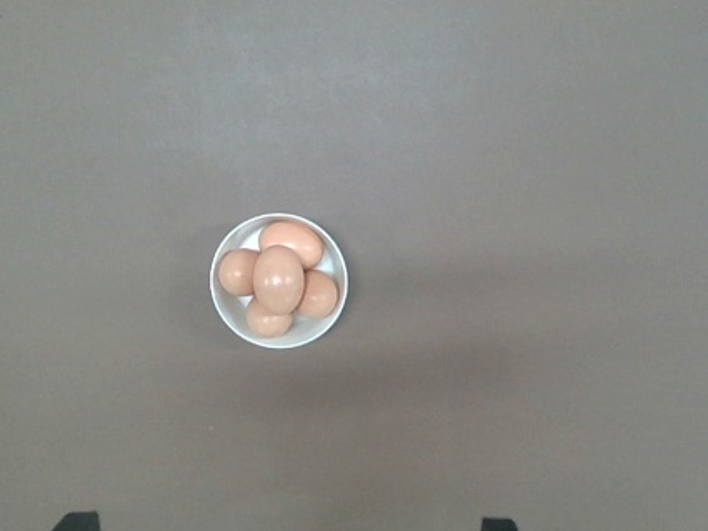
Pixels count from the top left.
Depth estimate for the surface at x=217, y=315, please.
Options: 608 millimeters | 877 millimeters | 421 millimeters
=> 608 millimeters
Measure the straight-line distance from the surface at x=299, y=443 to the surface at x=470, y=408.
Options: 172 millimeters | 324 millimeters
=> 172 millimeters
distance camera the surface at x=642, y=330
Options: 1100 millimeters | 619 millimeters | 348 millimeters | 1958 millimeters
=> 619 millimeters
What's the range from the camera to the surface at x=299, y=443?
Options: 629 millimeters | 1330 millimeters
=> 629 millimeters
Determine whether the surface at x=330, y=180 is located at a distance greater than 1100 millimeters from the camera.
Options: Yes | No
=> No
